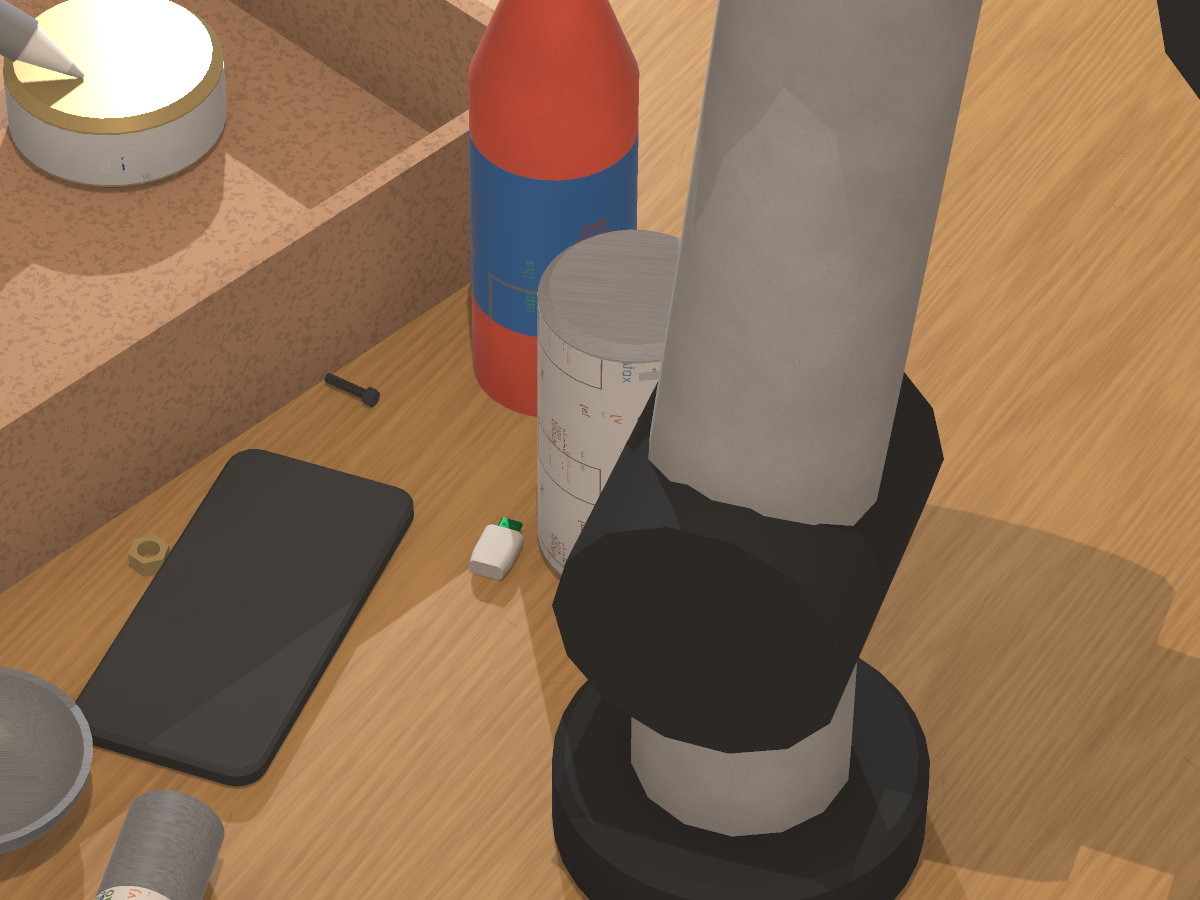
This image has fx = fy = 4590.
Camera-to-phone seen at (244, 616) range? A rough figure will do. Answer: 1.6 m.
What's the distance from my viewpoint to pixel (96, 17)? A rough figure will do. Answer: 1.8 m.
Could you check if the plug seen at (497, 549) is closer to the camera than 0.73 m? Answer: No.
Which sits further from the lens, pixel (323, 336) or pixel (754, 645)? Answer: Pixel (323, 336).
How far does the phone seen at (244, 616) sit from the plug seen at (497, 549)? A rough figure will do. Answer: 0.1 m.
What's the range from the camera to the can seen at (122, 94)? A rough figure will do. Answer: 1.8 m.
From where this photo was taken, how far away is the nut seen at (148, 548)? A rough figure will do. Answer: 1.6 m.
